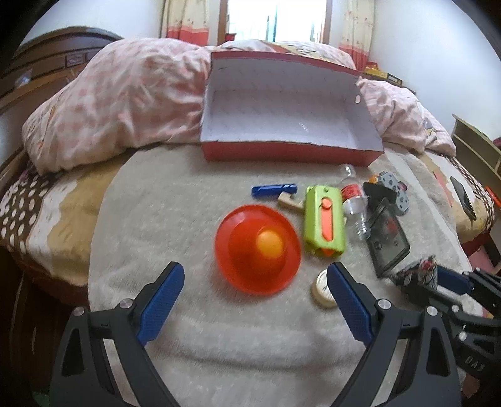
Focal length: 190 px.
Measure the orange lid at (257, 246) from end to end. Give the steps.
Physical size ≈ 7.0 cm
Edges: (257, 205), (257, 294)
Size in pixels = 294 − 205 = 89 px
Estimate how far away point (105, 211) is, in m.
0.19
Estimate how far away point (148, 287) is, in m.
0.08
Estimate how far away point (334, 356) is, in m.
0.10
